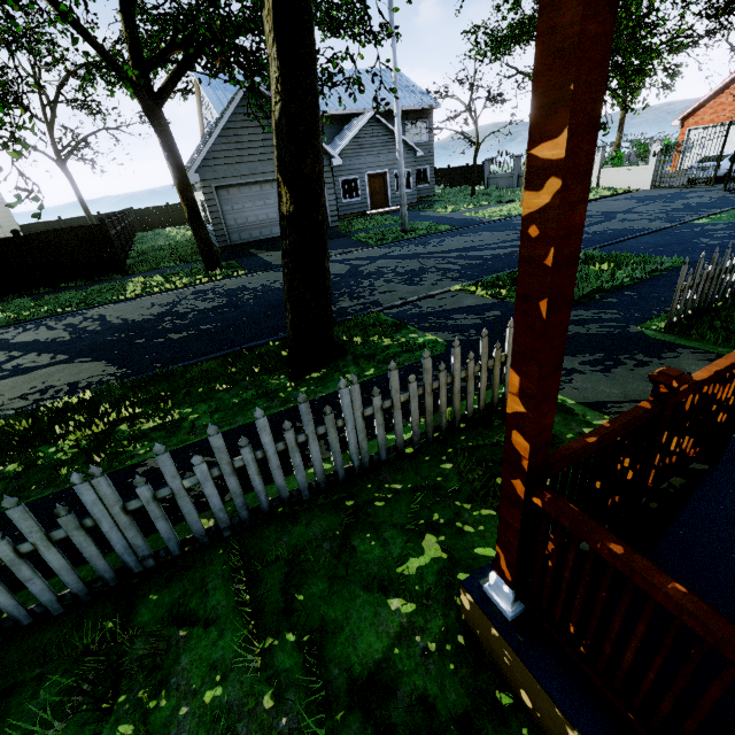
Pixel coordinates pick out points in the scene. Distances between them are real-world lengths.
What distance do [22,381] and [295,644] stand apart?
26.2ft

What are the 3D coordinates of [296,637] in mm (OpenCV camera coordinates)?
(-463, 1772, 2408)

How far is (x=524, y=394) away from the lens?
1.41 m

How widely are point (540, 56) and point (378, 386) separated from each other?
14.4 ft

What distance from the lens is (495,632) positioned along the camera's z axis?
199 cm

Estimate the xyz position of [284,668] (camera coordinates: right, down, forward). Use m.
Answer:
(-0.51, 1.85, 2.26)

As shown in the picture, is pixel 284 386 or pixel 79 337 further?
pixel 79 337

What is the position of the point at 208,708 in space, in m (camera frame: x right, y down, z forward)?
(-0.92, 1.97, 2.13)

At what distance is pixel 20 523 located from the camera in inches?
96.0

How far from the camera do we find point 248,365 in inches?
250

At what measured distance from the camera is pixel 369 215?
77.6ft

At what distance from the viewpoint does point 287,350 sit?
6.66 meters

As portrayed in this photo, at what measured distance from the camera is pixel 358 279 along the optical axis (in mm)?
10953

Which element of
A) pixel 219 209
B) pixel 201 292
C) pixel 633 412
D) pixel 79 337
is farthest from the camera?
pixel 219 209

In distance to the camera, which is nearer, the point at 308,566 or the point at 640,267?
the point at 308,566

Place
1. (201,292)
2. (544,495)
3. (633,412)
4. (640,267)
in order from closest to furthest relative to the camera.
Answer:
1. (544,495)
2. (633,412)
3. (640,267)
4. (201,292)

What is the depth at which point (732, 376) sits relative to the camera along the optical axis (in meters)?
2.41

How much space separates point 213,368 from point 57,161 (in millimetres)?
29872

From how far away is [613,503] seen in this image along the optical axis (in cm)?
231

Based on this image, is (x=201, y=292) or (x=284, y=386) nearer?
(x=284, y=386)

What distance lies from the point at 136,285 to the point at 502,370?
525 inches

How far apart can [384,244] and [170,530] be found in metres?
14.4

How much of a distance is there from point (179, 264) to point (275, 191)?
547cm
